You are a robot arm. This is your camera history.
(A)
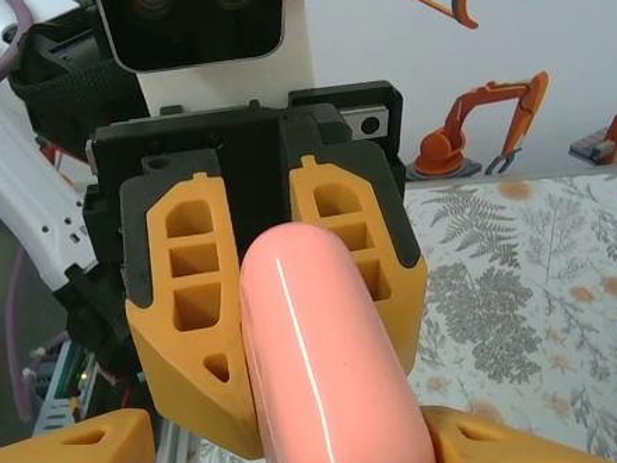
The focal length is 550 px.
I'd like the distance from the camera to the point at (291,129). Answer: 15.2 cm
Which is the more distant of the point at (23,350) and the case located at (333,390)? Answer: The point at (23,350)
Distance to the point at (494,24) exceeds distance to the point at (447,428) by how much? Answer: 58.4 cm
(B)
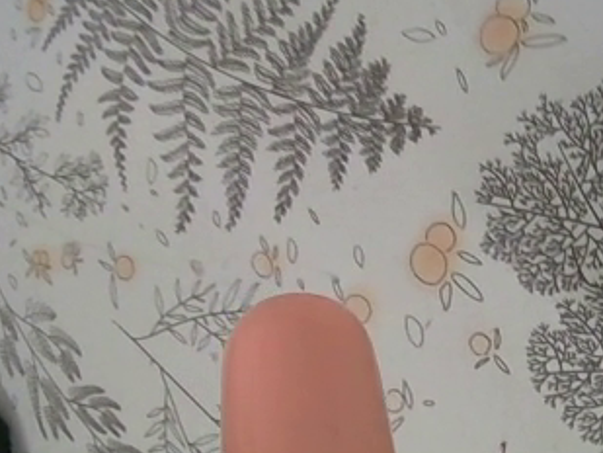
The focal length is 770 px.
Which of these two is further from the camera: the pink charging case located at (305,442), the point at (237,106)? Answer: The point at (237,106)
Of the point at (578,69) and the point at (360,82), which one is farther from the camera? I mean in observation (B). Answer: The point at (360,82)
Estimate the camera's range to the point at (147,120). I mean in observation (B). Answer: 25.6 cm
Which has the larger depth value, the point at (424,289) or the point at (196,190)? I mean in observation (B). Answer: The point at (196,190)
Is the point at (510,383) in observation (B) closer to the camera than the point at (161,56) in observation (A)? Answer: No
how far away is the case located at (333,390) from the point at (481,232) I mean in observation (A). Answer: 61.4 cm
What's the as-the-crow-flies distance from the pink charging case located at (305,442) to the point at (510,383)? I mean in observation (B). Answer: 11.4 cm
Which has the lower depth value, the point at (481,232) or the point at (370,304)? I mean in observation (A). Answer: The point at (370,304)
